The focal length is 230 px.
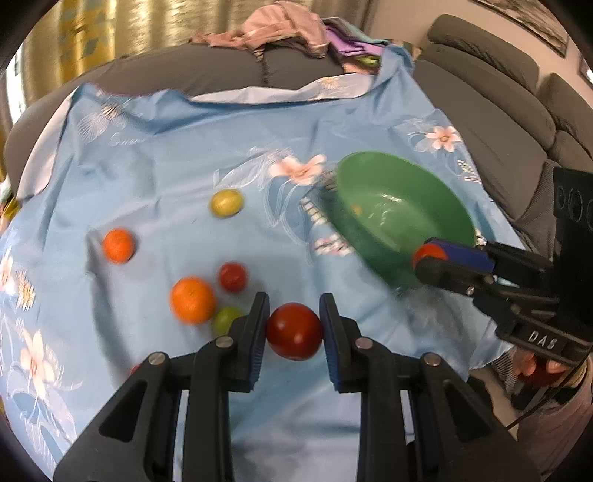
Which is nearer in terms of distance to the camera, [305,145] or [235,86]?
[305,145]

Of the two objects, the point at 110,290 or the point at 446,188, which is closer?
the point at 110,290

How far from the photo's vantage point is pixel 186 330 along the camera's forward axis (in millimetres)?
194

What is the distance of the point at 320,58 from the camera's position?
52.7 centimetres

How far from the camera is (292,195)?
28.7 cm

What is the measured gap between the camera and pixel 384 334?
19.1 cm

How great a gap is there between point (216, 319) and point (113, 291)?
142 millimetres

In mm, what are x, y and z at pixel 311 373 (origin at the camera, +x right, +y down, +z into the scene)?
(13, 116, 177)

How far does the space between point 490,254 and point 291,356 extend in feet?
0.529

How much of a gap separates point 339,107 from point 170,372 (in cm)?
63.1

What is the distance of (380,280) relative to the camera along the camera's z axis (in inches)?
8.89

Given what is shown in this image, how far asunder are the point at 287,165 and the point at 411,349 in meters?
0.311

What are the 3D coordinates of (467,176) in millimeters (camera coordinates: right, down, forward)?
(482, -187, 494)

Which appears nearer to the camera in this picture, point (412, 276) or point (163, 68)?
point (412, 276)

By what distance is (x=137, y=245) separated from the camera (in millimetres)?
239

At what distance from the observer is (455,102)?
559mm

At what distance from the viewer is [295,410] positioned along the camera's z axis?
142 millimetres

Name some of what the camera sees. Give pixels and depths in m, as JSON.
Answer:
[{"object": "tomato", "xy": [295, 331], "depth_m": 0.097}, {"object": "cloth", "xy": [167, 167], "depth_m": 0.320}]
